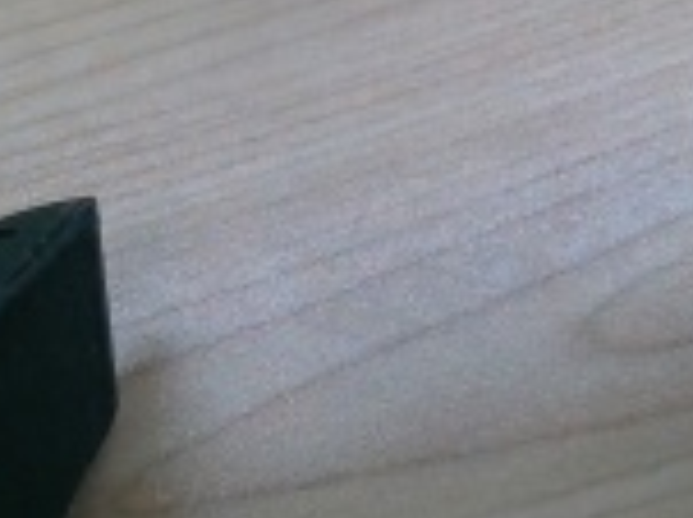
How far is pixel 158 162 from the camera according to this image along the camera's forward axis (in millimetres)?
119

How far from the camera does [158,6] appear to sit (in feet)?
0.423

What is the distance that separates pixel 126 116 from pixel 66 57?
0.041 feet

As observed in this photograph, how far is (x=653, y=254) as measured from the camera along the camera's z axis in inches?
4.41

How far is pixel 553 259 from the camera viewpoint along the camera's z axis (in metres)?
0.112

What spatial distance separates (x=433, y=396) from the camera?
0.106m

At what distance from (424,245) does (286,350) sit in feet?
0.065

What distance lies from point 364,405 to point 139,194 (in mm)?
36

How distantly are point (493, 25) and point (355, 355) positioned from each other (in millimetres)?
48

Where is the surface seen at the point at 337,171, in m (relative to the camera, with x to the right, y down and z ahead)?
(-0.001, -0.010, 0.118)

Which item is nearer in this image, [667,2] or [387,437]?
[387,437]

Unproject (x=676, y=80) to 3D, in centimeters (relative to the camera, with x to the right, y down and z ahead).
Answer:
(4.1, -2.2, 12.2)

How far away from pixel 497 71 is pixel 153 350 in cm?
5.4

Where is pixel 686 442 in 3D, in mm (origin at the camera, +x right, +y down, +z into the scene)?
(35, 19, 103)

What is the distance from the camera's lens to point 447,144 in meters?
0.119

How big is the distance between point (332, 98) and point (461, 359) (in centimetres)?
3.7

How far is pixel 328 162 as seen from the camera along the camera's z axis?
118 mm

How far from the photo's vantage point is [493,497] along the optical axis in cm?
10.1

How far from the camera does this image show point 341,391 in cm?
10.6

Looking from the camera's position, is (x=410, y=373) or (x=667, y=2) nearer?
(x=410, y=373)
